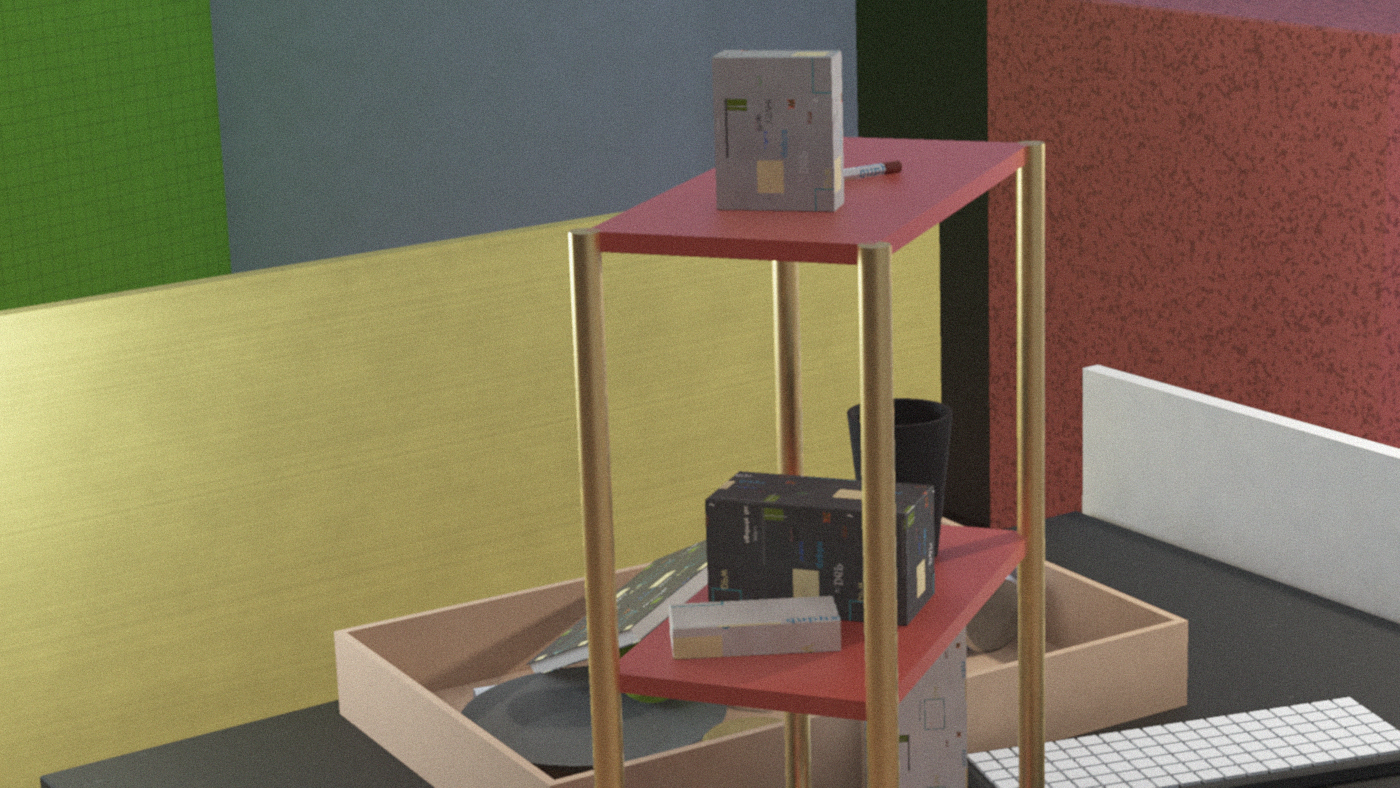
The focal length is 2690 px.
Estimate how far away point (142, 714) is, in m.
2.502
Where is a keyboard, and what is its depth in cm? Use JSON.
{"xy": [1217, 752], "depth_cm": 211.9}
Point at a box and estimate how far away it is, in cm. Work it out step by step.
Position in the image: (778, 130)
Edge pixels: (776, 50), (779, 210)
Size in pixels = √((779 - 776)² + (210 - 50)²) = 160 px
True size ≈ 9.3 cm
Distance = focal length × true size / size in pixels = 2690 × 9.3 / 160 = 156.4 cm
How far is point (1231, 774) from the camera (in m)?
2.077
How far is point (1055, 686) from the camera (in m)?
2.183
